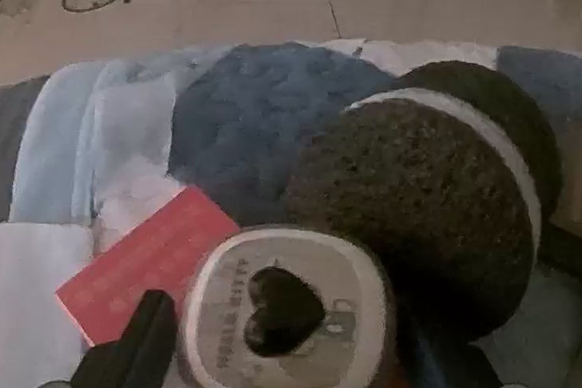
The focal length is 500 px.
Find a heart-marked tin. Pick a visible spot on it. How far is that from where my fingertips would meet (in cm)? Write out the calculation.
Where the fingertips would meet: at (278, 305), depth ≈ 13.1 cm
Heart-marked tin: at (288, 330), depth ≈ 9.2 cm
Ahead = object depth - fingertip depth = 9.2 - 13.1 = -3.9 cm
Right of the fingertips ≈ 0.2 cm
Down from the fingertips ≈ -0.5 cm
Total distance = sqrt(ahead^2 + right^2 + down^2) = sqrt((-3.9)^2 + 0.2^2 + (-0.5)^2) = 3.9 cm
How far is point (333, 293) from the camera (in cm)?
9.9
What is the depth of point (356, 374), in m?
0.090
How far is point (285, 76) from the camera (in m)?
0.214
